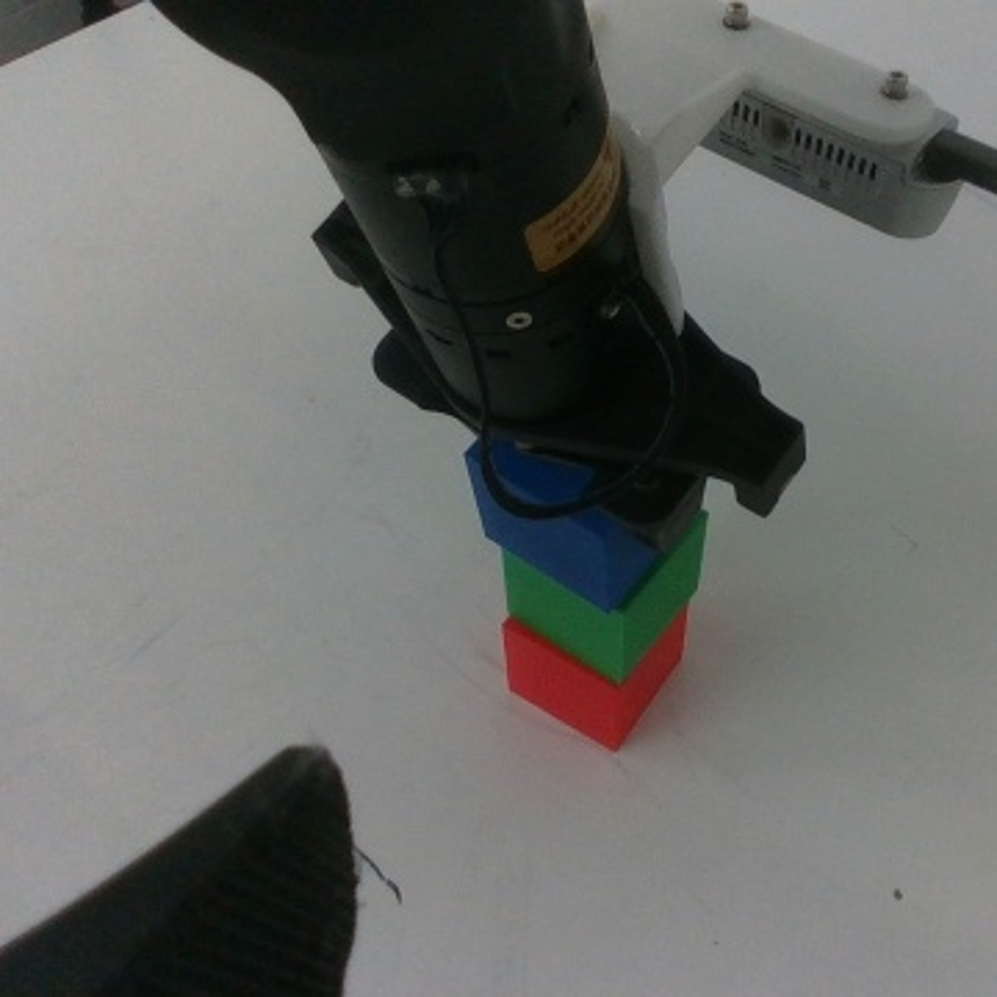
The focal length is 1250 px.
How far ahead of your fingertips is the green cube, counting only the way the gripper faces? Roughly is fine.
27 centimeters.
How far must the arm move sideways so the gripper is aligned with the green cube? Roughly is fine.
3 centimeters to the left.
